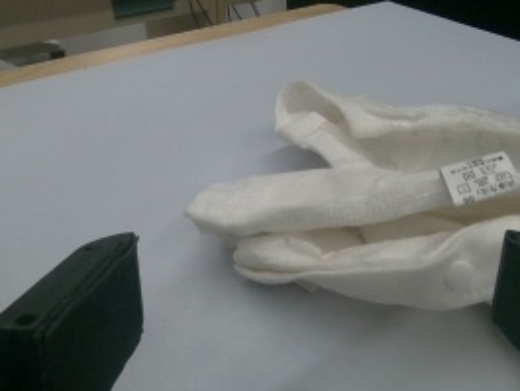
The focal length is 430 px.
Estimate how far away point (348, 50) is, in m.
0.411
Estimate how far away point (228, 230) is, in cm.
17.0
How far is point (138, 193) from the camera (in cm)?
23.2
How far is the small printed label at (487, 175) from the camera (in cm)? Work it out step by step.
Real size: about 1.8 cm
Edge pixels: (446, 187), (512, 168)
Size in pixels = sqrt((512 - 446)^2 + (187 - 168)^2) = 69 px
Depth = focal length * real size / size in pixels = 430 * 1.8 / 69 = 11.2 cm
